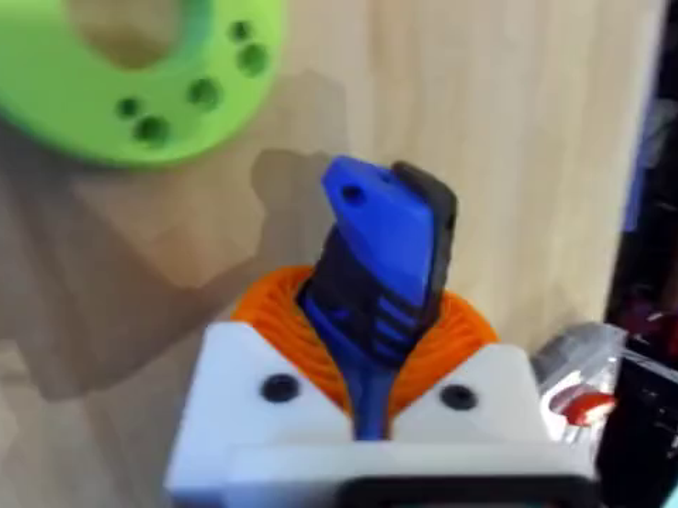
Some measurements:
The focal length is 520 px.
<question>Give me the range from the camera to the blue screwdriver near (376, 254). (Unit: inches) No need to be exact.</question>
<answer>7 inches</answer>
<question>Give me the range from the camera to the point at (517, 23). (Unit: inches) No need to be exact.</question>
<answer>11 inches</answer>
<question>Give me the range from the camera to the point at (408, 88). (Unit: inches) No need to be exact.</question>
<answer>9 inches</answer>
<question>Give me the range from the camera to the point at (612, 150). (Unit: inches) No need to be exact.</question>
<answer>16 inches</answer>
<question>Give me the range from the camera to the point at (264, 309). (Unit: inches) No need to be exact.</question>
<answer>7 inches</answer>
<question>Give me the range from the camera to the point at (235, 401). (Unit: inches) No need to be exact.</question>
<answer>5 inches</answer>
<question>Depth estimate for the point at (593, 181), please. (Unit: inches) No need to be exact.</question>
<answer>16 inches</answer>
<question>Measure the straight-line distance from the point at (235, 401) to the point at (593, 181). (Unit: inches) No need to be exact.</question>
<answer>15 inches</answer>
